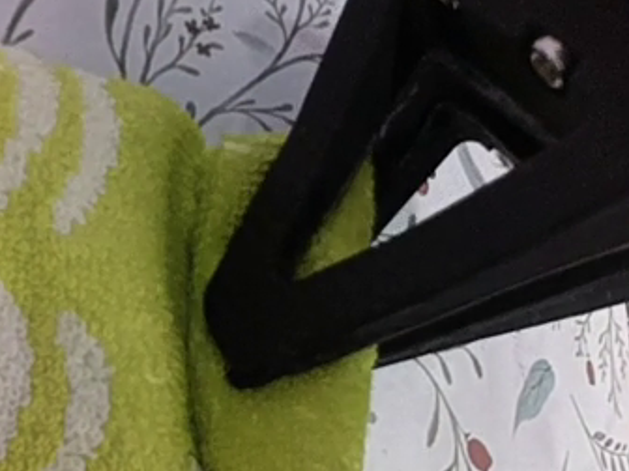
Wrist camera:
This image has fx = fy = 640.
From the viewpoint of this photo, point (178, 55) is 0.132 metres away.
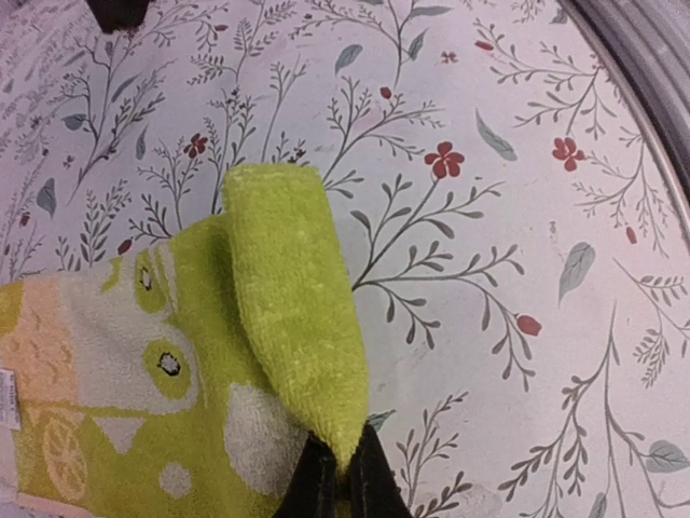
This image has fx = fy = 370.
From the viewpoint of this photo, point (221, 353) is 0.109 metres away.
